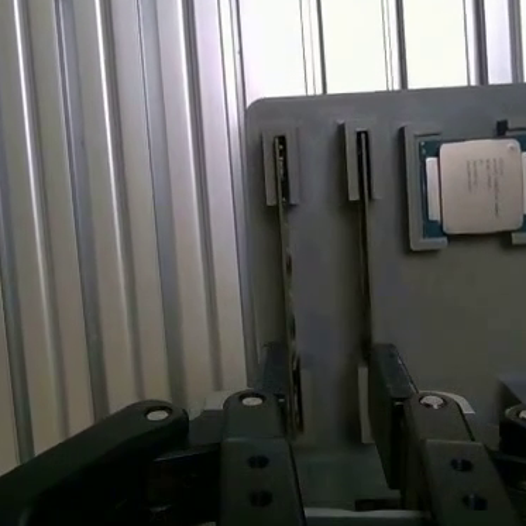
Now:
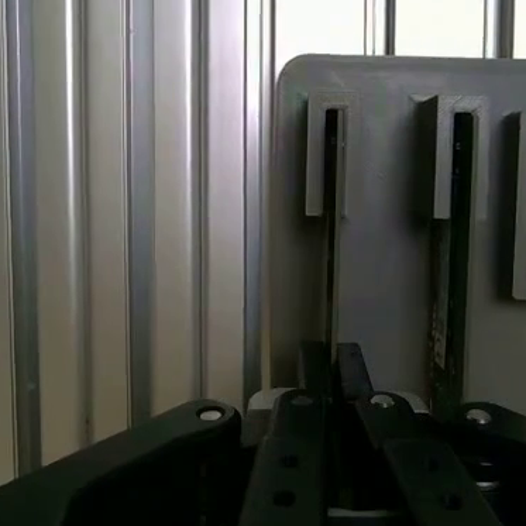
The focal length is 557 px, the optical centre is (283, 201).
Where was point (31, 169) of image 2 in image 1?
[87, 188]
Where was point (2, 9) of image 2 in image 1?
[59, 82]
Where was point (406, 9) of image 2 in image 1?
[331, 60]
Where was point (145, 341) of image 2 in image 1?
[173, 299]
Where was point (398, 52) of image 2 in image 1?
[327, 90]
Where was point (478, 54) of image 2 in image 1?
[382, 87]
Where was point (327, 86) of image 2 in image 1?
[276, 119]
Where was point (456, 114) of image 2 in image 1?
[357, 132]
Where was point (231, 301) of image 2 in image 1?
[229, 266]
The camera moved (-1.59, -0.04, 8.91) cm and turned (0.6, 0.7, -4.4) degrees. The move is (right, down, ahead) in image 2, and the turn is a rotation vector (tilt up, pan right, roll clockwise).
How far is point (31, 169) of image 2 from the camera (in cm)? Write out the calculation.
Same point in image 1: (87, 188)
Lens distortion: small
With the camera's turn undone = (87, 188) rotated by (-0.6, -0.7, 4.4) degrees = (81, 178)
Disparity in x = 81 - 31 = 50 px
Pixels from centre = 81 - 283 = -202 px
Depth = (focal length * move right - pixels from centre * move ahead) / disparity = (557 * (-1.59) - (-202) * 8.91) / 50 = (-885.63 - (-1799.82)) / 50 = 914.19 / 50 = 18.3 cm
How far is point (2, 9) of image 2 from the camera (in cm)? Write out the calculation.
Same point in image 1: (59, 82)
Lens distortion: small
With the camera's turn undone = (59, 82) rotated by (-0.6, -0.7, 4.4) degrees = (61, 70)
Disparity in y = 70 - 9 = 61 px
Pixels from centre = 70 - 201 = -131 px
Depth = (focal length * move down - pixels from centre * move ahead) / disparity = (557 * (-0.04) - (-131) * 8.91) / 61 = (-22.28 - (-1167.21)) / 61 = 1144.93 / 61 = 18.8 cm
